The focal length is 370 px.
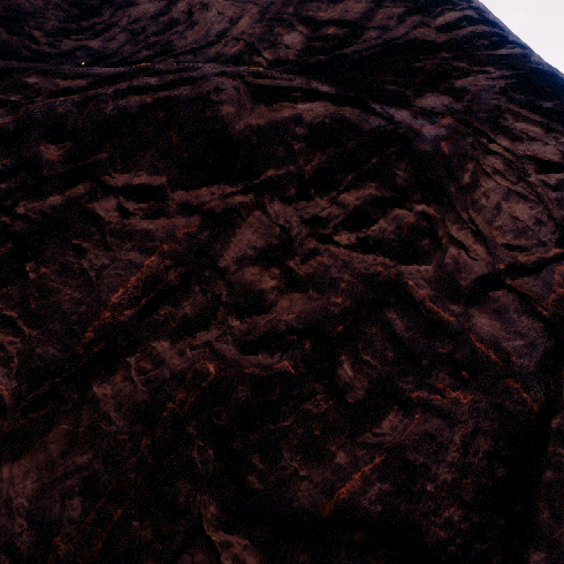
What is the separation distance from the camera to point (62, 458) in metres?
1.40

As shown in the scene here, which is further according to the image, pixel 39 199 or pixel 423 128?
pixel 423 128

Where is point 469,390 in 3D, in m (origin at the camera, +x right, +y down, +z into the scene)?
(0.88, 0.52, 1.84)

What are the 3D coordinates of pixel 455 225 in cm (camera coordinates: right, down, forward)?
(109, -36, 250)

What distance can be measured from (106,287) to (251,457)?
115 centimetres

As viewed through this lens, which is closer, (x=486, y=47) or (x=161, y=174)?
(x=161, y=174)

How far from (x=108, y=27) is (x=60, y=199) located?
5951 millimetres

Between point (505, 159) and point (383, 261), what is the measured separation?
5.28ft

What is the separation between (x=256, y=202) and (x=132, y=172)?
85cm

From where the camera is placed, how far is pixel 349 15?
5797 mm

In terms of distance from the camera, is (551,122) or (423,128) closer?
(423,128)

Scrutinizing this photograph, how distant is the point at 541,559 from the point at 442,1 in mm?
6754

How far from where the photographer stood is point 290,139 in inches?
103

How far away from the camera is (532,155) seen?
3111mm

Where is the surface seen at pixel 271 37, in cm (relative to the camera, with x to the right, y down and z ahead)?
(-19, -353, 540)

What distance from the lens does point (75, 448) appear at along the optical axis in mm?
1428

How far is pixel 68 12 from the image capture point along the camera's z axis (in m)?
6.45

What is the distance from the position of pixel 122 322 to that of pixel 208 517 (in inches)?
38.2

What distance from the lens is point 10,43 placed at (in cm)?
563

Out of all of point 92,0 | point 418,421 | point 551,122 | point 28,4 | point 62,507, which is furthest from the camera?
point 92,0

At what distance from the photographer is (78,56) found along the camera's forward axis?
5.80m

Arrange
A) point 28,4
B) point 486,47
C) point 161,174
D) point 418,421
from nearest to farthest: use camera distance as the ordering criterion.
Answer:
point 418,421 → point 161,174 → point 486,47 → point 28,4

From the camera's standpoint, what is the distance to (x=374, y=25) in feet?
18.4
